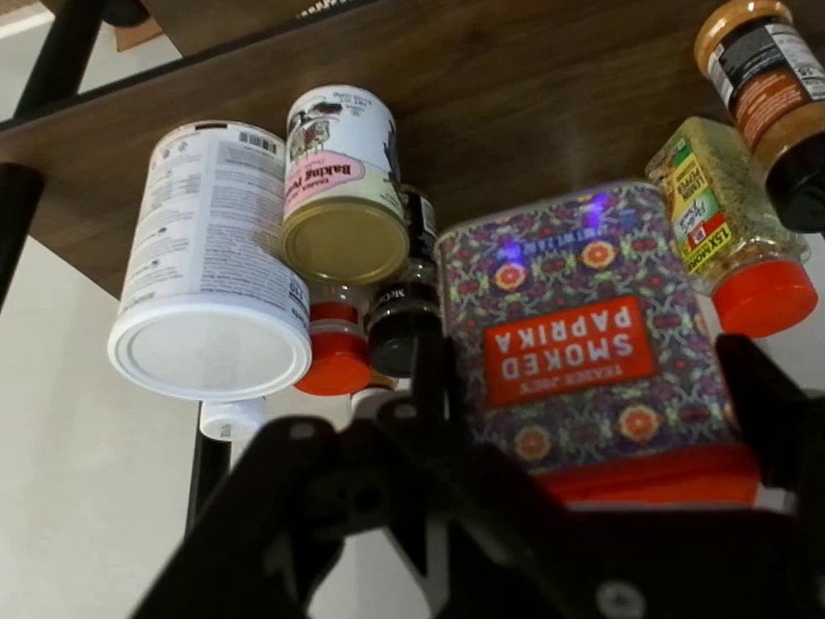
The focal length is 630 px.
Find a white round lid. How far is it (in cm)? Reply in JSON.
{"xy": [234, 419], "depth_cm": 39.7}
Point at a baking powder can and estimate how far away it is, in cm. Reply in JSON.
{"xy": [345, 230], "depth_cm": 33.4}
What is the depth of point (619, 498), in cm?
12.8
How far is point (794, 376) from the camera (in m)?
0.61
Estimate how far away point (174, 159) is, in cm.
37.1
